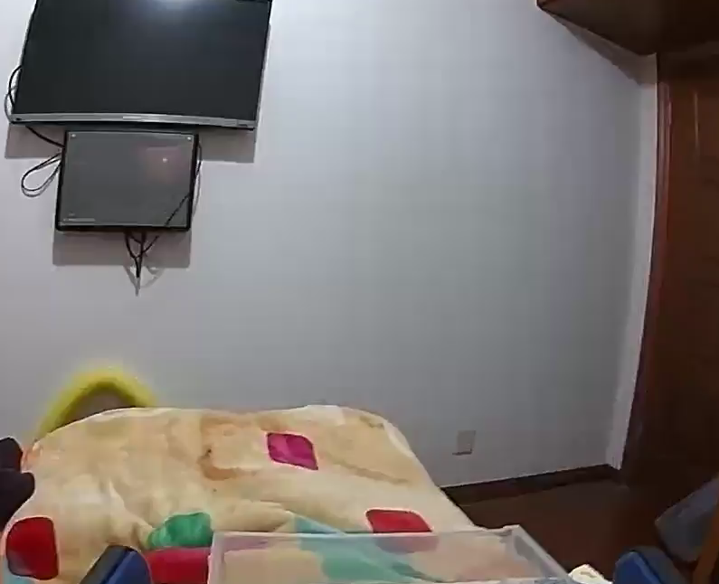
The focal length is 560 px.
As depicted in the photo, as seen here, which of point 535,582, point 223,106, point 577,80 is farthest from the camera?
point 577,80

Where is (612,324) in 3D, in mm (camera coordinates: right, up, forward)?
(1105, -110, 2264)

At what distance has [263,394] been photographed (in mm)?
1699

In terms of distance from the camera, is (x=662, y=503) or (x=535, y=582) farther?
(x=662, y=503)

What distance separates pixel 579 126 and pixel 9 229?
6.823 feet

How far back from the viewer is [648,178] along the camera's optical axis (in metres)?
2.231

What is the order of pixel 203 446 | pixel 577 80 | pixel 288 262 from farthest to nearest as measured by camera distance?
pixel 577 80 → pixel 288 262 → pixel 203 446

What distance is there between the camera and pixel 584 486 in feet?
7.311

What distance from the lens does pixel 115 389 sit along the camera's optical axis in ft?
4.900

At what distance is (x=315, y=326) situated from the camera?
68.82 inches

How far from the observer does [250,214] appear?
1642mm

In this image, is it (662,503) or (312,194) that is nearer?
(312,194)

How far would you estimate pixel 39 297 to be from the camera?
55.71 inches

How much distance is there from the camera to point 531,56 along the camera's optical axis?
1997 millimetres

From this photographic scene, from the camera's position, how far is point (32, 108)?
1307 millimetres

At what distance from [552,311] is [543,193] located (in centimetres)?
47.0

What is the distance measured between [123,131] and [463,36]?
121.4 cm

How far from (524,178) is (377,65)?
27.24 inches

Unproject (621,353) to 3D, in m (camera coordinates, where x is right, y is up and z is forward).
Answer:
(1.178, -0.242, 2.304)

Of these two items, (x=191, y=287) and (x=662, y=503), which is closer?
(x=191, y=287)

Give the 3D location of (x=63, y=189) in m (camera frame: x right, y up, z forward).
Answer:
(-0.802, 0.311, 1.360)

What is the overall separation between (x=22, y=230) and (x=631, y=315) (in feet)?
7.737

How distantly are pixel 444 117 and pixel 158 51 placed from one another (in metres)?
0.968
